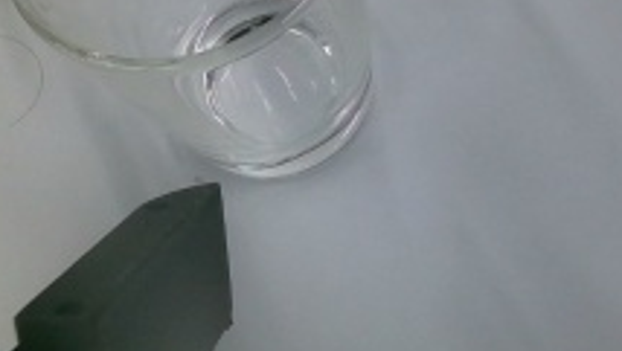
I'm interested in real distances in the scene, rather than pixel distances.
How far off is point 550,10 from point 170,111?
13.0cm

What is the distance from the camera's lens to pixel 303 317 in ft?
0.620

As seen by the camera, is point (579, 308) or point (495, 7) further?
point (495, 7)

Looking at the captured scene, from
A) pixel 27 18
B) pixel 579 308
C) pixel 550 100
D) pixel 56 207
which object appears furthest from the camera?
pixel 27 18

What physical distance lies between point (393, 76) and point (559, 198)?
6.7 centimetres

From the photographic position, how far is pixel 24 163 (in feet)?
0.736

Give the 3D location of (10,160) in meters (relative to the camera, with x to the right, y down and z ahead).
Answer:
(-0.097, -0.005, 0.226)

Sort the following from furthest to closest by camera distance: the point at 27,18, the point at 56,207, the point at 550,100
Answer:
the point at 27,18
the point at 56,207
the point at 550,100

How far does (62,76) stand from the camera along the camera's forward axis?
23.2 centimetres

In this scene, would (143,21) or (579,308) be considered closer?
(579,308)

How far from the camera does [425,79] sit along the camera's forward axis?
205mm

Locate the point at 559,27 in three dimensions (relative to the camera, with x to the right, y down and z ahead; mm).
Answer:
(83, -50, 201)

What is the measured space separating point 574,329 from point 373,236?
0.212 ft

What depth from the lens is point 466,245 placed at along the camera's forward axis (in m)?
0.185

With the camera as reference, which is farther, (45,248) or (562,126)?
(45,248)

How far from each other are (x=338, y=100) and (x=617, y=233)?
9.7 centimetres

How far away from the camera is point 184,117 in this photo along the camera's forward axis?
21.5 centimetres

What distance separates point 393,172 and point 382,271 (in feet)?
0.102

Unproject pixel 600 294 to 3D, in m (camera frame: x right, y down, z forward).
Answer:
(0.084, 0.035, 0.173)

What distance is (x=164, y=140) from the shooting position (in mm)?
217

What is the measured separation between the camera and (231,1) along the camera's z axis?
0.747ft

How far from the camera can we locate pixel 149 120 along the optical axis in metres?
0.220

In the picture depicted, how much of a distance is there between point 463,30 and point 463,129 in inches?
1.41
